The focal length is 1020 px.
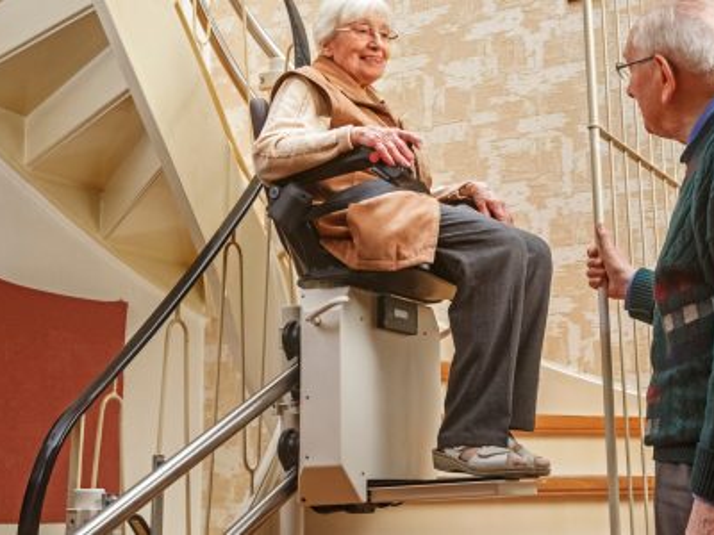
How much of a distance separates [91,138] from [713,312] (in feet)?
8.38

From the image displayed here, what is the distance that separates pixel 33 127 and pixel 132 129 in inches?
16.0

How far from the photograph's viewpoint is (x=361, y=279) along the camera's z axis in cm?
205

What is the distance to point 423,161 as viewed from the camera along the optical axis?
90.0 inches

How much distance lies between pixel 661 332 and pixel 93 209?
2.83 meters

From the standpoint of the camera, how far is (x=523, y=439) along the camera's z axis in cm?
247

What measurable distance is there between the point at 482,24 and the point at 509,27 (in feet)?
0.37

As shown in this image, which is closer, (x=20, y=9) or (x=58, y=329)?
(x=20, y=9)

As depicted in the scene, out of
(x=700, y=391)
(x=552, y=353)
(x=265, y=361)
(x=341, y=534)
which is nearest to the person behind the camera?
(x=700, y=391)

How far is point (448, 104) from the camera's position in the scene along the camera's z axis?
3.82 m

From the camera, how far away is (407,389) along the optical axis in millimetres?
2148

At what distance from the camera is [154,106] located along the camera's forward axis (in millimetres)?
2772

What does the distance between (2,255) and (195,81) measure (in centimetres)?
109

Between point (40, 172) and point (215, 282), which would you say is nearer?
point (215, 282)

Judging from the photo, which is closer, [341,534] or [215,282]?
[341,534]

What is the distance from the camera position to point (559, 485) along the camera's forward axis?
7.28 ft

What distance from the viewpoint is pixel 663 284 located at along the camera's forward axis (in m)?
1.37

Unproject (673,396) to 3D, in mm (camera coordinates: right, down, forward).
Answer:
(421, 172, 1341)

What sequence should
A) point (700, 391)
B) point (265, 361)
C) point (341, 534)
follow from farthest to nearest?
point (265, 361) → point (341, 534) → point (700, 391)

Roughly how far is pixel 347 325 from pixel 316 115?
47 cm

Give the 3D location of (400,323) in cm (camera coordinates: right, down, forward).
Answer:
(9, 12, 212)

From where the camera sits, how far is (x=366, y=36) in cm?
230

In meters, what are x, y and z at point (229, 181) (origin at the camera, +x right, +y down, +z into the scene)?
(-0.36, -0.25, 2.93)
